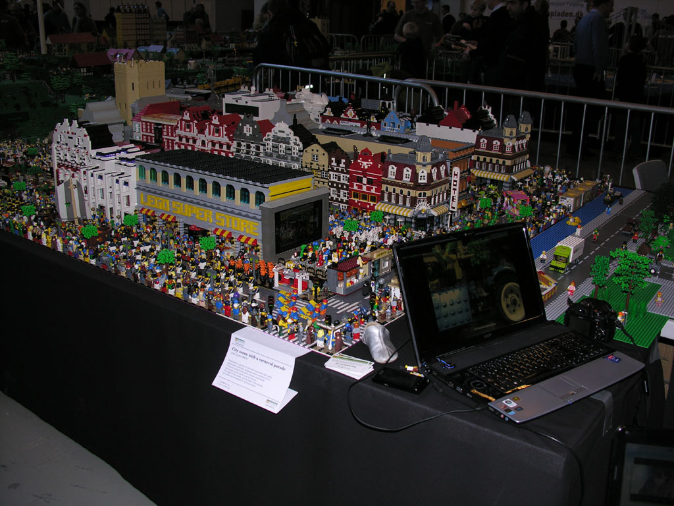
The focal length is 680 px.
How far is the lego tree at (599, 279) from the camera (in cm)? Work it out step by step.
Opposite edges: (599, 256), (597, 297)
True size ≈ 12.1 cm
Size in pixels = √((599 − 597)² + (297 − 256)²) = 41 px
Depth = focal length × true size ÷ size in pixels = 680 × 12.1 ÷ 41 = 200.7 cm
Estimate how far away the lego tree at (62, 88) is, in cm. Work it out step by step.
Opposite edges: (61, 74), (61, 101)
True size ≈ 20.6 cm
Size in pixels = 101 − 74 = 27 px
Depth = focal length × true size ÷ size in pixels = 680 × 20.6 ÷ 27 = 518.8 cm
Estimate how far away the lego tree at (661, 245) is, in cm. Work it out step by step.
Opposite edges: (665, 236), (665, 258)
True size ≈ 7.4 cm
Size in pixels = 258 − 236 = 22 px
Depth = focal length × true size ÷ size in pixels = 680 × 7.4 ÷ 22 = 228.7 cm
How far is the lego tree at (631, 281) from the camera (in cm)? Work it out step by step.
Opposite edges: (624, 249), (627, 312)
True size ≈ 17.4 cm
Size in pixels = √((627 − 624)² + (312 − 249)²) = 63 px
Depth = focal length × true size ÷ size in pixels = 680 × 17.4 ÷ 63 = 187.8 cm
